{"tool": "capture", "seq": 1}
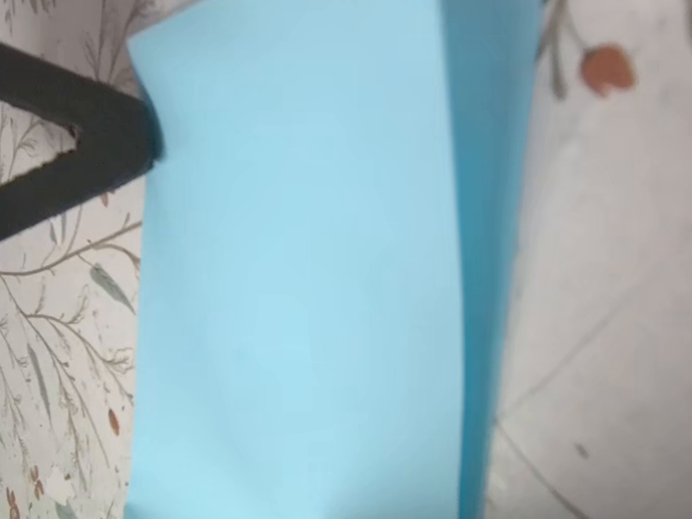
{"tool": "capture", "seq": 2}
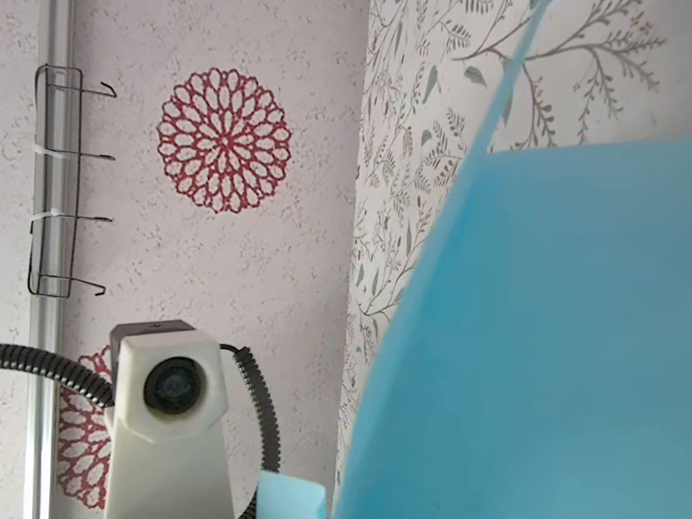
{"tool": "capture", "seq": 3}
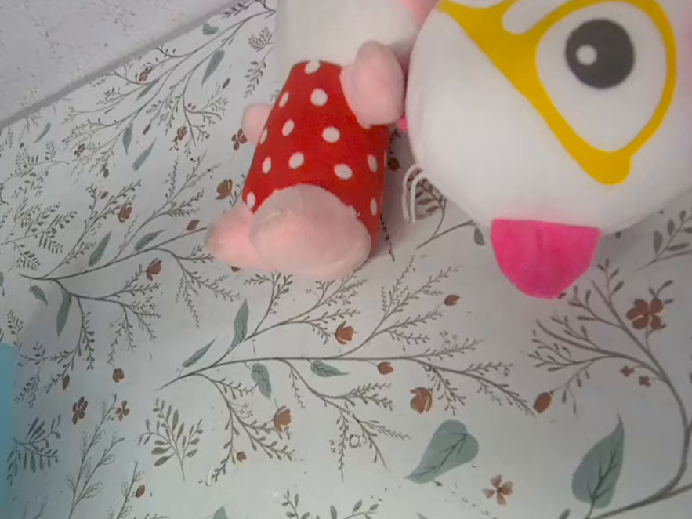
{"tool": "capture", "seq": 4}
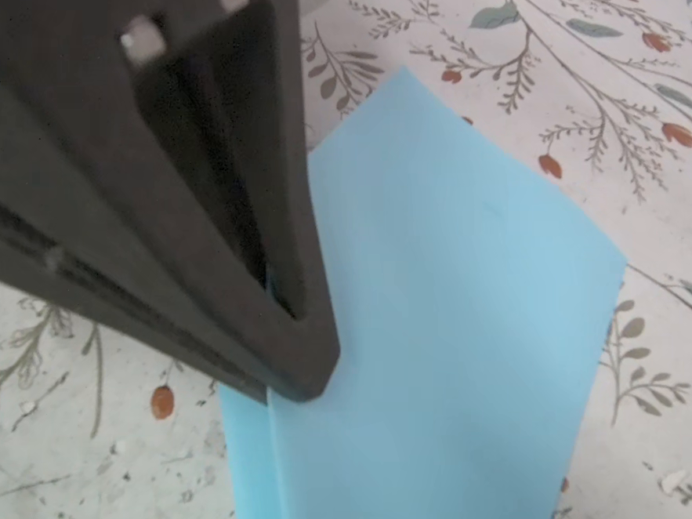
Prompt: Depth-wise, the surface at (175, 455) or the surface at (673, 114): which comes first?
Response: the surface at (175, 455)

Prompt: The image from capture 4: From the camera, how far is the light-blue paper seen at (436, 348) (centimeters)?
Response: 13.8 centimetres

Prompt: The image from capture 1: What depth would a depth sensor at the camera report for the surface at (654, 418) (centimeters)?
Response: 6.0 centimetres

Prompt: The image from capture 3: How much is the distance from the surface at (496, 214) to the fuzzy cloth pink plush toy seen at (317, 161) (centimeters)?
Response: 8.3 centimetres

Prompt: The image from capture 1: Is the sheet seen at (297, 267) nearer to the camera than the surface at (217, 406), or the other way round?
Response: the sheet seen at (297, 267)

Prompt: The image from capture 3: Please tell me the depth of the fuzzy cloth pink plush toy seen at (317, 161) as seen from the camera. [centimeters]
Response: 24.3 centimetres

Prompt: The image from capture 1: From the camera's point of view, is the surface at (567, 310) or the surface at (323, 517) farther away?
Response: the surface at (323, 517)

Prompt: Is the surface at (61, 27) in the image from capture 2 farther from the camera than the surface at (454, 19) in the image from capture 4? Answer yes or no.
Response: yes

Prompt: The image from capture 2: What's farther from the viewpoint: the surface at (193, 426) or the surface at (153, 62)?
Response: the surface at (153, 62)

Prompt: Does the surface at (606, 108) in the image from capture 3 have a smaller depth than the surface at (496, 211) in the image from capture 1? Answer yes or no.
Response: no

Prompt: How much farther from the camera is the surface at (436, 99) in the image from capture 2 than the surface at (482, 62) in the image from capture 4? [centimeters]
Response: 18.4 centimetres

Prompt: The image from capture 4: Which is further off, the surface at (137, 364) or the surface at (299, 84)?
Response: the surface at (137, 364)

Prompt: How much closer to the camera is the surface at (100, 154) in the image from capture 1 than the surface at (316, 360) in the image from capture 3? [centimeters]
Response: 15.6 centimetres

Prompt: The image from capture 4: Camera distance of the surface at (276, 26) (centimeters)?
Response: 8.7 centimetres

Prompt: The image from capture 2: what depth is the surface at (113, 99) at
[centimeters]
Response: 66.1 centimetres

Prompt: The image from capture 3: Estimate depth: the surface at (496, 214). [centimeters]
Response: 20.8 centimetres

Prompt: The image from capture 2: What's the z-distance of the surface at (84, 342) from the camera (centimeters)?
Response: 64.6 centimetres

